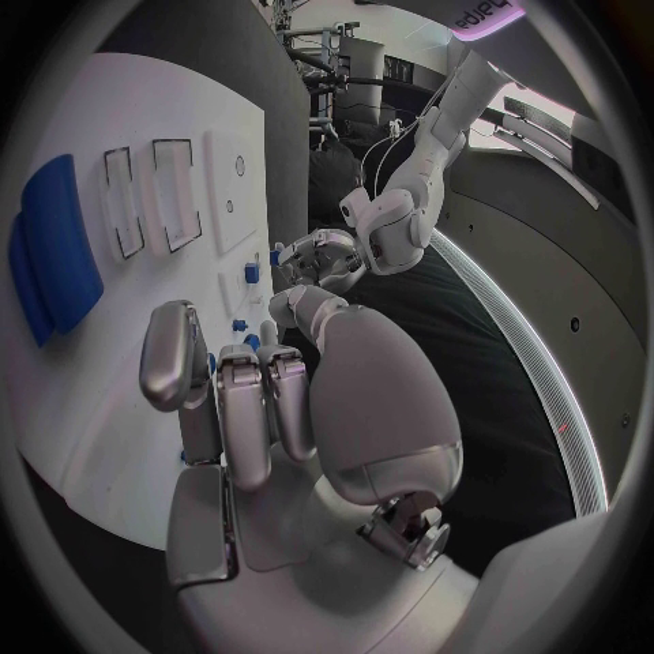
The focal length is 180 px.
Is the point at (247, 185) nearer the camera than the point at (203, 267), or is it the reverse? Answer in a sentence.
Of the point at (247, 185) and the point at (203, 267), the lower depth value goes to the point at (203, 267).
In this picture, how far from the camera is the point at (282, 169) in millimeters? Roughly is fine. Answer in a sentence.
Relative to the camera, the point at (282, 169) sits at a depth of 373 mm.
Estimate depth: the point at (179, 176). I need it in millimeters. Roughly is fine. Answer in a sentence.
The point at (179, 176) lies at roughly 95 mm from the camera.
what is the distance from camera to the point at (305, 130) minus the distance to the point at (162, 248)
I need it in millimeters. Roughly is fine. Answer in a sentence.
The difference in camera distance, the point at (305, 130) minus the point at (162, 248), is 408 mm.
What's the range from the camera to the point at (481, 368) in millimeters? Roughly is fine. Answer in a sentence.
The point at (481, 368) lies at roughly 884 mm from the camera.
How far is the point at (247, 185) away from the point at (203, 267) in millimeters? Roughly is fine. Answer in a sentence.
The actual distance between the point at (247, 185) and the point at (203, 267) is close to 121 mm.
